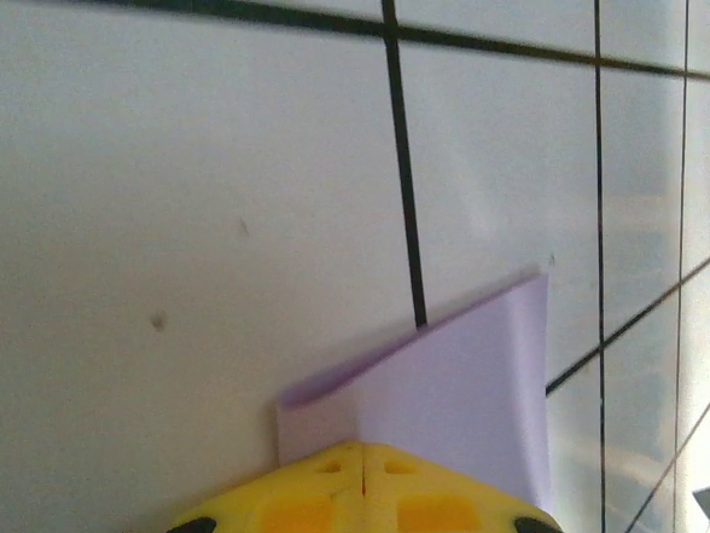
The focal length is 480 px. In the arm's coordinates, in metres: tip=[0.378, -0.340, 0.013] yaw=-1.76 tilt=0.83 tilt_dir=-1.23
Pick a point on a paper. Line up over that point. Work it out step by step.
Paper: at (453, 393)
Where the gripper would land: (348, 462)
Offset right in the picture ≈ 0.034 m
Offset up in the picture ≈ 0.008 m
Picture right, in the arm's axes = (cos(yaw), sin(yaw)) = (cos(-1.76), sin(-1.76)) = (-0.188, -0.982)
Picture up, in the arm's axes = (-sin(yaw), cos(yaw)) = (0.982, -0.188)
Move = offset right · picture right + offset up · picture up = 0.034 · (-0.188, -0.982) + 0.008 · (0.982, -0.188) = (0.001, -0.035) m
Goal = tip + move = (0.378, -0.340) + (0.001, -0.035) = (0.379, -0.375) m
Length of the move = √(0.001² + (-0.035)²) = 0.035 m
Lined up already (within 0.02 m)? 0.035 ≥ 0.02, so no
